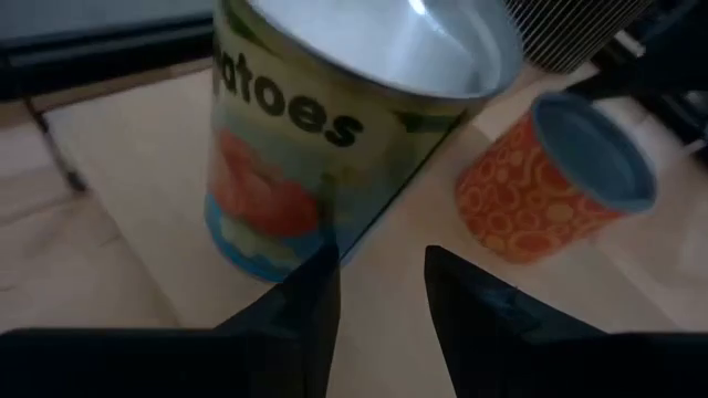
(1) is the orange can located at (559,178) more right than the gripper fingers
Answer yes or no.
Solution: Yes
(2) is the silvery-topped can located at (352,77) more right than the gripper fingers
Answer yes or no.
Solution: No
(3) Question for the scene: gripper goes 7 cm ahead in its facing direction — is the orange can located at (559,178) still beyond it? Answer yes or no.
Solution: No
